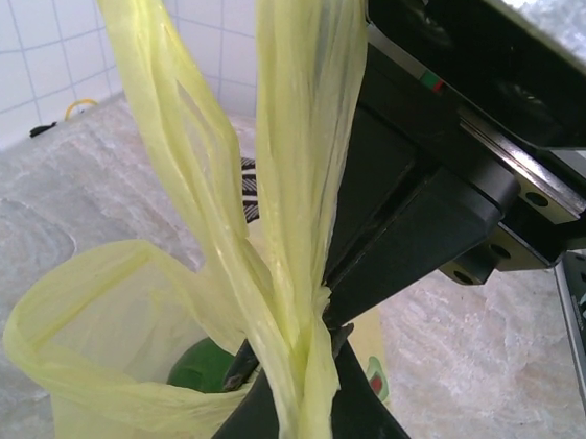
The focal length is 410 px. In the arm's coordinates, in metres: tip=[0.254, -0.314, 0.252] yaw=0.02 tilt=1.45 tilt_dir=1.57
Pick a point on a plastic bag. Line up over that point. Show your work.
Plastic bag: pixel (108, 346)
Spot straight below the gripper: below the picture
Gap right in the picture ≈ -0.138 m
Gap up in the picture ≈ 0.141 m
Picture right, in the arm's axes = (cos(yaw), sin(yaw)) = (cos(0.02), sin(0.02)) = (1.000, 0.020)
Picture up, in the arm's axes = (-sin(yaw), cos(yaw)) = (-0.020, 1.000)
Move = gap right · picture right + gap up · picture up = -0.138 · (1.000, 0.020) + 0.141 · (-0.020, 1.000) = (-0.141, 0.138) m
Goal = tip + move = (0.254, -0.314) + (-0.141, 0.138) = (0.113, -0.176) m
Distance to move = √((-0.141)² + 0.138²) = 0.197 m
Lined up to begin with (within 0.02 m)? 0.197 ≥ 0.02, so no
